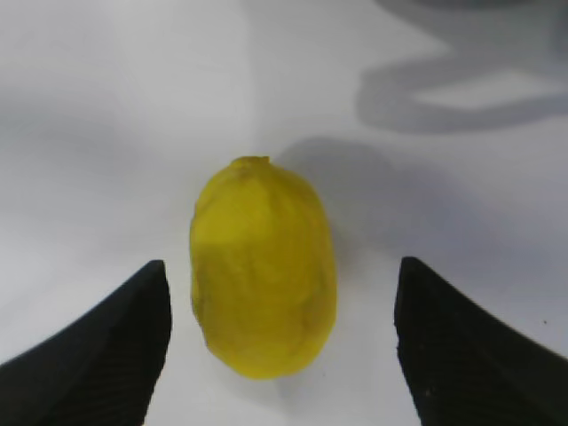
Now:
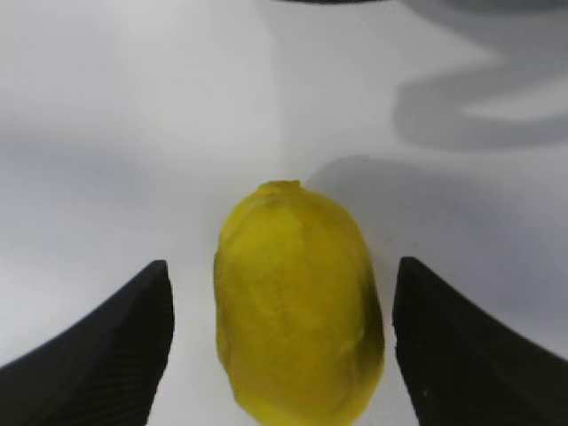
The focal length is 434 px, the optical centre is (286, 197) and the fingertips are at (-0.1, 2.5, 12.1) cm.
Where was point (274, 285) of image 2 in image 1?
[245, 246]
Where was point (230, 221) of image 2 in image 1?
[205, 191]
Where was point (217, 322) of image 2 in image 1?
[192, 278]
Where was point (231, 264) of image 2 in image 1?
[205, 229]
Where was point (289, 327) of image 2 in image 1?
[256, 282]
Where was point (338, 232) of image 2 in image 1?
[303, 203]
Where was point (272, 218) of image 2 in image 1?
[243, 189]
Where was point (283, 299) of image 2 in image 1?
[251, 258]
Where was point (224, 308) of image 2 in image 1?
[198, 267]
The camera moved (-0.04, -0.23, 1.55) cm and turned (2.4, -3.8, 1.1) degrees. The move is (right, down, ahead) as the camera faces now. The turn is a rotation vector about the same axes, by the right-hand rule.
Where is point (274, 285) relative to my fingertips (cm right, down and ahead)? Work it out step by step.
Same point in image 1: (245, 246)
Lens distortion: small
Without the rotation = (245, 246) rotated by (-2.4, 3.8, -1.1) degrees = (275, 265)
Parallax in y = 265 - 285 = -20 px
Pixels from centre = 265 - 197 = 68 px
Depth = (focal length * move down - pixels from centre * move ahead) / parallax = (434 * (-0.23) - 68 * 1.55) / (-20) = (-99.82 - 105.4) / (-20) = -205.22 / (-20) = 10.3 cm
Right of the camera = (x - centre x) * depth / focal length = (274 - 286) * 10.3 / 434 = -0.3 cm
Down from the camera = (y - centre y) * depth / focal length = (285 - 197) * 10.3 / 434 = 2.1 cm
Offset = (right, down, depth) - fingertips = (-0.3, 2.1, 10.3) - (-0.1, 2.5, 12.1) = (-0.2, -0.4, -1.8) cm
Between the fingers? maybe
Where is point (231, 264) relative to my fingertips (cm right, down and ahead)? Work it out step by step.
Same point in image 1: (205, 229)
Lens distortion: small
Without the rotation = (205, 229) rotated by (-2.4, 3.8, -1.1) degrees = (235, 248)
Parallax in y = 248 - 264 = -16 px
Pixels from centre = 248 - 197 = 51 px
Depth = (focal length * move down - pixels from centre * move ahead) / parallax = (434 * (-0.23) - 51 * 1.55) / (-16) = (-99.82 - 79.05) / (-16) = -178.87 / (-16) = 11.2 cm
Right of the camera = (x - centre x) * depth / focal length = (231 - 286) * 11.2 / 434 = -1.4 cm
Down from the camera = (y - centre y) * depth / focal length = (264 - 197) * 11.2 / 434 = 1.7 cm
Offset = (right, down, depth) - fingertips = (-1.4, 1.7, 11.2) - (-0.1, 2.5, 12.1) = (-1.3, -0.8, -0.9) cm
Between the fingers? maybe
